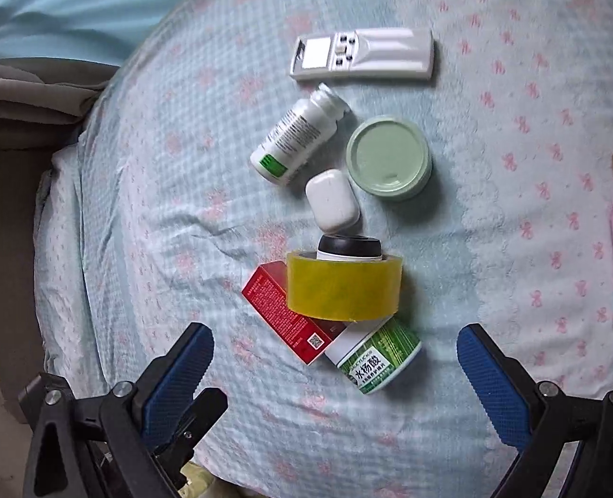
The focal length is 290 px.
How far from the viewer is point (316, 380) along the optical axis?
0.30 m

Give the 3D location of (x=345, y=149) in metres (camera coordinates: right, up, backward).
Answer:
(0.037, 0.099, -0.273)

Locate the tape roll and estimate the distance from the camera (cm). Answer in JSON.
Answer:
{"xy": [343, 286], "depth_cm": 19.6}

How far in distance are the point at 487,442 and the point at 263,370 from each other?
0.28 m

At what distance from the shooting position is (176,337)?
44.0 centimetres

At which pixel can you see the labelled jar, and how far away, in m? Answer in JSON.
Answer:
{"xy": [376, 359], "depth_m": 0.207}

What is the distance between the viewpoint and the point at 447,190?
227 millimetres

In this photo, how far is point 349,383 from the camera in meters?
0.28

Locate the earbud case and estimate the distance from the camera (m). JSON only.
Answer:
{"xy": [332, 201], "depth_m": 0.267}

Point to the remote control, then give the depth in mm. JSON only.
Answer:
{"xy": [364, 53], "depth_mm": 234}

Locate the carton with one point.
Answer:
(292, 314)

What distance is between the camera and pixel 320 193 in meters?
0.27

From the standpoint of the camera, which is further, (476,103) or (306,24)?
(306,24)

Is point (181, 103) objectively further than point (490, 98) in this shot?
Yes

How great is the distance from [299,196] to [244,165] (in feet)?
0.29

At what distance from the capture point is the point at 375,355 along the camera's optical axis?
0.21m

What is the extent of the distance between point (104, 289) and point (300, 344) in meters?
0.61

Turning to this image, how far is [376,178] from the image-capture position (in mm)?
222

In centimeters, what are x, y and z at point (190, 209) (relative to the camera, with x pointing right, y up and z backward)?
(-16.8, 5.5, -38.9)

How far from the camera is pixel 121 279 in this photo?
1.777 feet

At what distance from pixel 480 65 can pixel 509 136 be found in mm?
75

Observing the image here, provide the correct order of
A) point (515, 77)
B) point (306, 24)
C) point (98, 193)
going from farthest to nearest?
point (98, 193)
point (306, 24)
point (515, 77)
